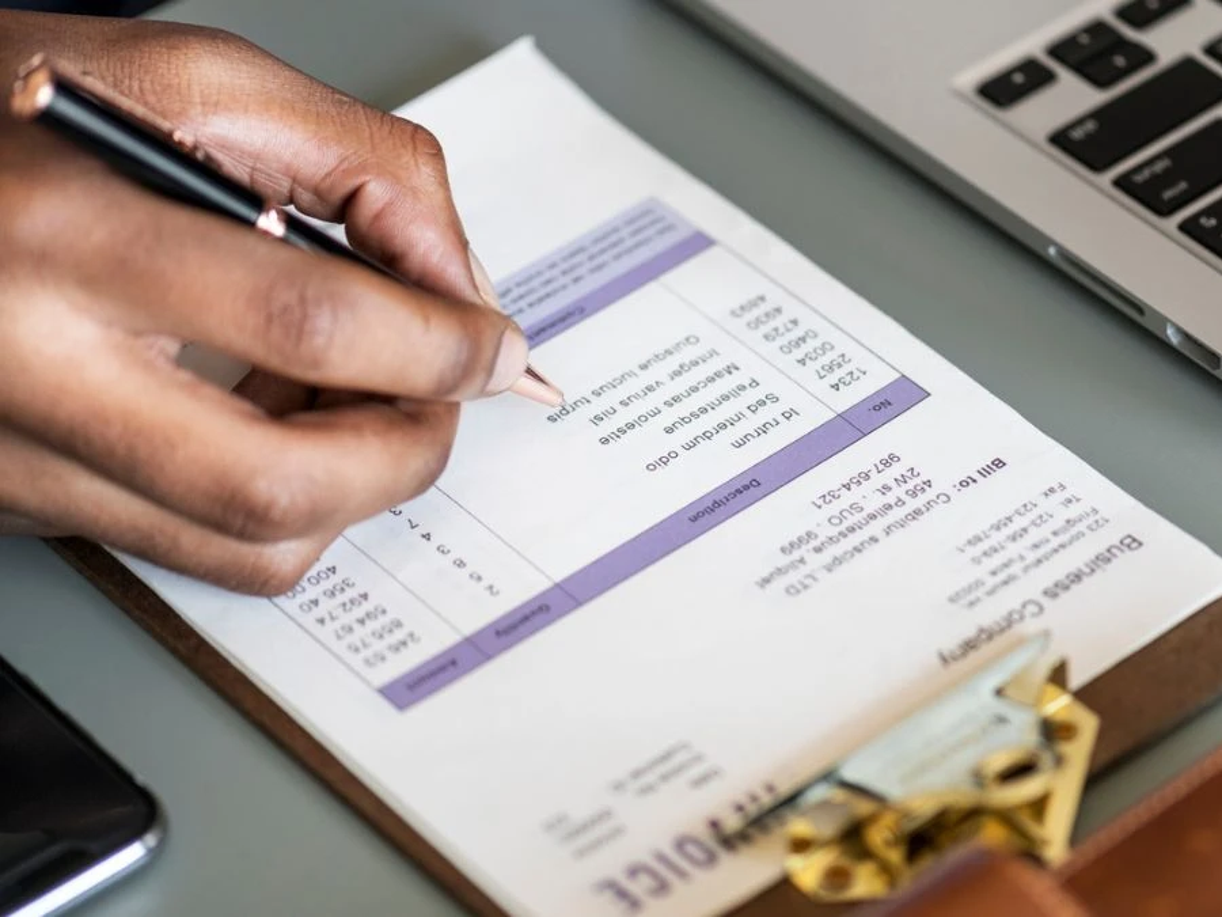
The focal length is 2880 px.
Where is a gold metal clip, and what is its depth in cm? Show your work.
Pixel: (948, 784)
Opposite edges: (789, 871), (1085, 708)
Size in the image = sqrt((1085 - 789)**2 + (871 - 708)**2) = 338 px
True size ~ 7.4 cm
Depth = focal length * true size / size in the image = 2880 * 7.4 / 338 = 63.1 cm
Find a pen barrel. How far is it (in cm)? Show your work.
Pixel: (144, 154)
Opposite edges: (46, 102), (258, 218)
Size in the image = sqrt((258 - 46)**2 + (218 - 102)**2) = 242 px
True size ~ 5.4 cm
Depth = focal length * true size / size in the image = 2880 * 5.4 / 242 = 64.3 cm
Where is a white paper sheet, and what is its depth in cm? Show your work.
Pixel: (678, 538)
Opposite edges: (246, 670), (1036, 432)
Size in the image = sqrt((1036 - 246)**2 + (670 - 432)**2) = 825 px
True size ~ 19.9 cm
Depth = focal length * true size / size in the image = 2880 * 19.9 / 825 = 69.5 cm
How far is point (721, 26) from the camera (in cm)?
85.1
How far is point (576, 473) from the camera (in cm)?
71.8
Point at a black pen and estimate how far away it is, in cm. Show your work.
Pixel: (178, 169)
Opposite edges: (22, 75), (560, 394)
Size in the image = sqrt((560 - 22)**2 + (394 - 75)**2) = 625 px
True size ~ 14.1 cm
Depth = focal length * true size / size in the image = 2880 * 14.1 / 625 = 65.0 cm
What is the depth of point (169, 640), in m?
0.694
